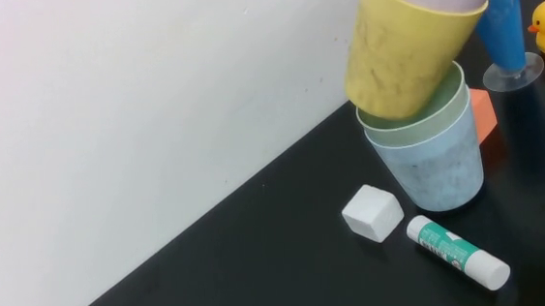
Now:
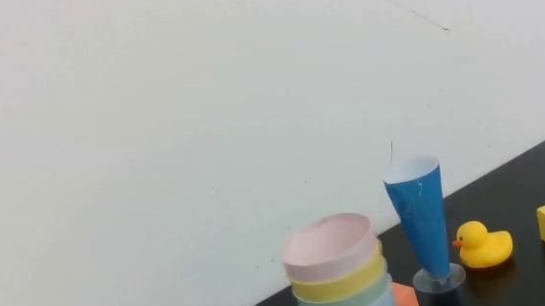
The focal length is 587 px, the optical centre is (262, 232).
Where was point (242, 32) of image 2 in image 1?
out of view
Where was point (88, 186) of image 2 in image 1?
[108, 31]
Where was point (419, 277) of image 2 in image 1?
[490, 74]
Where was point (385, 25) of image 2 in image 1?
out of view
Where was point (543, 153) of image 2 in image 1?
out of view
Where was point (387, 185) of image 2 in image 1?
out of view
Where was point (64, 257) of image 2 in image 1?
[101, 114]
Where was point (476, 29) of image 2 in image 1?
out of view
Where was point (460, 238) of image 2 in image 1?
[536, 22]
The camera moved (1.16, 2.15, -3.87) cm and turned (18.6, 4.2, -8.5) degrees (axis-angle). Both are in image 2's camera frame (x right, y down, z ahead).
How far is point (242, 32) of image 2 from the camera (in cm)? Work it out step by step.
In image 1: out of view, so can't triangulate
Estimated depth ≈ 59.7 cm
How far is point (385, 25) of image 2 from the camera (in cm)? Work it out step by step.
In image 1: out of view, so can't triangulate
Estimated depth ≈ 67.1 cm
